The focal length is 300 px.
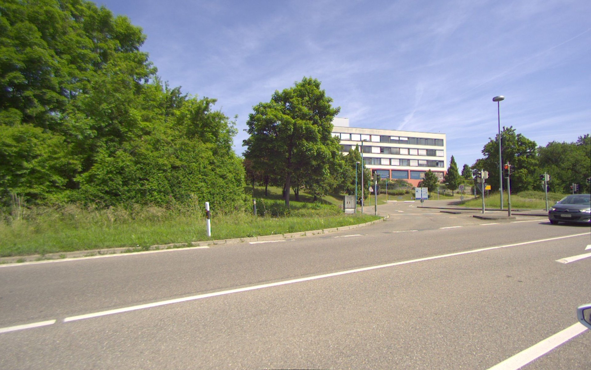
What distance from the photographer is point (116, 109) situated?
1590 centimetres

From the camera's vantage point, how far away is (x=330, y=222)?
12265 mm

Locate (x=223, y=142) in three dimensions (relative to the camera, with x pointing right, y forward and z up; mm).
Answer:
(-4222, 17345, 2429)

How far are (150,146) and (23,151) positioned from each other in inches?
186

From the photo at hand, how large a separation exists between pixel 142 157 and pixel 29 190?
444cm

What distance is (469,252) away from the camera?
7.07 meters

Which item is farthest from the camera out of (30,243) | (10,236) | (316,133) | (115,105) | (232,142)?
(316,133)

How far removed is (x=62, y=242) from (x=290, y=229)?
6.17 metres

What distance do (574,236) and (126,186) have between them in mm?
17481

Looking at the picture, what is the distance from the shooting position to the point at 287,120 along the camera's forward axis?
62.9 ft

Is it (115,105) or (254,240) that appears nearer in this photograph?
(254,240)

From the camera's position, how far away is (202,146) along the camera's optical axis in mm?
15964

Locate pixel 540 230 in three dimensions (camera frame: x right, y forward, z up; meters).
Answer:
(9.15, 11.42, -1.55)

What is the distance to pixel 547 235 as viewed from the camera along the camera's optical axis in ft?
33.0

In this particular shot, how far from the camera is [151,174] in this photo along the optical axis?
47.6 ft

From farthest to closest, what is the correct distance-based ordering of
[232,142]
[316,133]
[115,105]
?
[316,133] > [232,142] > [115,105]

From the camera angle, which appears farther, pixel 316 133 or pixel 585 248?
pixel 316 133

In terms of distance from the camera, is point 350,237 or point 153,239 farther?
point 350,237

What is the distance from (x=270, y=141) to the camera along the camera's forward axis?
1955 cm

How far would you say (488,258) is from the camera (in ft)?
21.5

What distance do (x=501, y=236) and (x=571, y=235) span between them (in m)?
2.63

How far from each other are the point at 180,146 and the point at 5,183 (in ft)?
22.7

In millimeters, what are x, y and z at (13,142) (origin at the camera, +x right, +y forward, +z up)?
(-11245, 11969, 1702)
